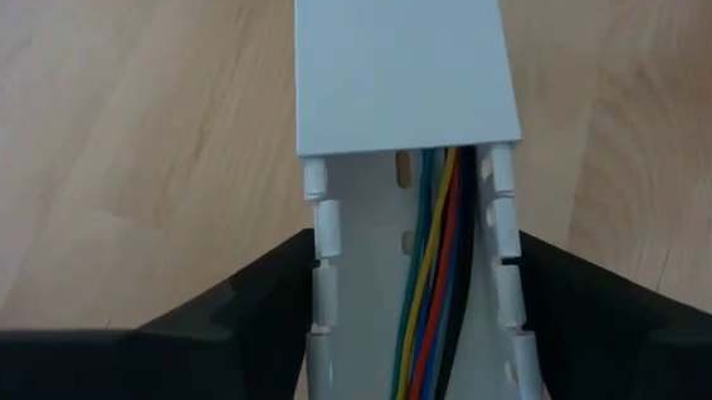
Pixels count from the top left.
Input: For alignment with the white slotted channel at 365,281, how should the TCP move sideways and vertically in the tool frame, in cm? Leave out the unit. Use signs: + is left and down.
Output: +1.3, +1.0
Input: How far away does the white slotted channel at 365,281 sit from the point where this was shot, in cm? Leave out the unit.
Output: 11.3
